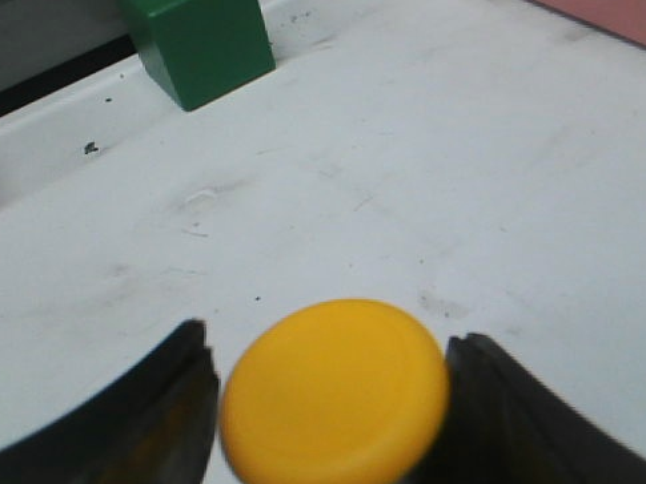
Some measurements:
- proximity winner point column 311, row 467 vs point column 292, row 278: point column 311, row 467
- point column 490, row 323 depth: 19 cm
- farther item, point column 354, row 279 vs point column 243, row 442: point column 354, row 279
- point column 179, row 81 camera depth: 28 cm
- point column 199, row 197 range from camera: 26 cm
